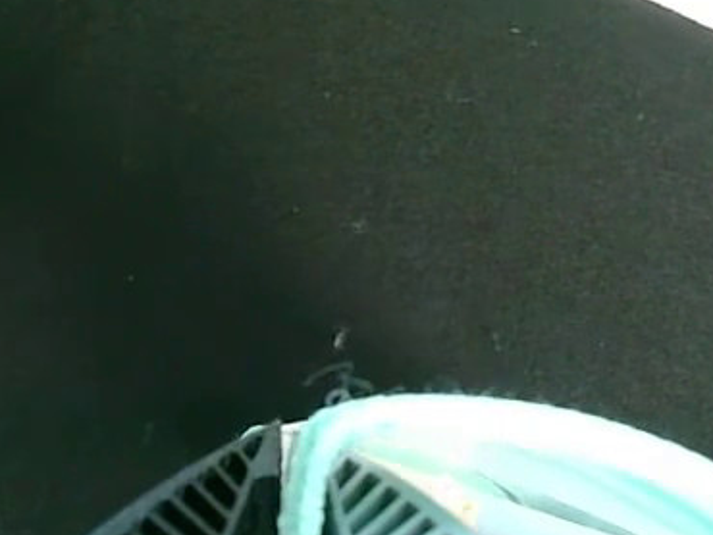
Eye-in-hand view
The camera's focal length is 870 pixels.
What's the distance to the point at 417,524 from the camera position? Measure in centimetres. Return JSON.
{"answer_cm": 10.6}

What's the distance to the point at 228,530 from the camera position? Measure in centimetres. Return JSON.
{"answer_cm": 10.8}

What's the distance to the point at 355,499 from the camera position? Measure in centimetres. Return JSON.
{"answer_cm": 11.6}

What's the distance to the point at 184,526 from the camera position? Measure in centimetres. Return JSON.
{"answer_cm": 10.8}

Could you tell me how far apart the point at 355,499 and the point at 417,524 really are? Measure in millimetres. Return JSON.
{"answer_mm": 13}

